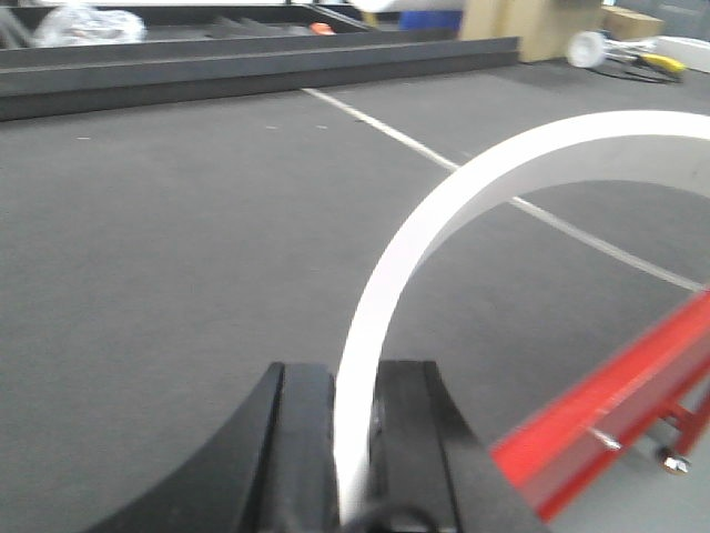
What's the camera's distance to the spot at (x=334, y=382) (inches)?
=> 4.6 in
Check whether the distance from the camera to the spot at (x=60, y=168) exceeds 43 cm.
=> yes
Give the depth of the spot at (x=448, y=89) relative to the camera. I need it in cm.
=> 134.0 cm
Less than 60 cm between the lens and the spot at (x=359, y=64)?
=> no
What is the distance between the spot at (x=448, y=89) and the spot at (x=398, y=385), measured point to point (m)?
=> 1.317 m
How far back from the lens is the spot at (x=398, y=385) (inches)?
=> 4.3 in
